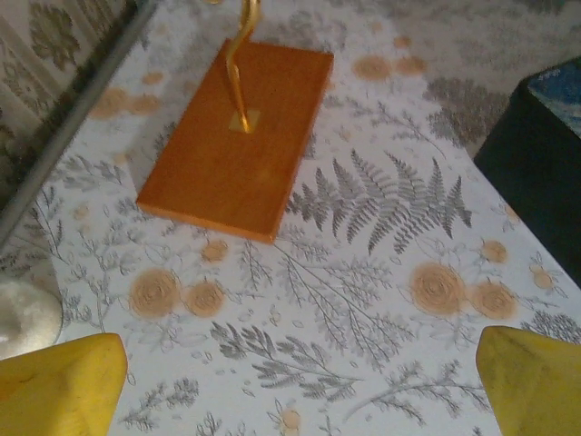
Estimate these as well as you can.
* **more remote of the surface at (378,390) and the surface at (519,185):** surface at (519,185)
* **the surface at (507,171) camera distance (centimetres):** 28.0
* **the surface at (93,377) observed depth (centimetres):** 8.2
* **the surface at (485,73) camera distance (centimetres):** 36.4
* **Distance (the surface at (93,377), the surface at (507,171)) (centimetres):** 30.3
* **the surface at (30,278) depth from viewpoint (centimetres):** 28.7
* **the surface at (448,367) depth value (centimetres):** 24.2
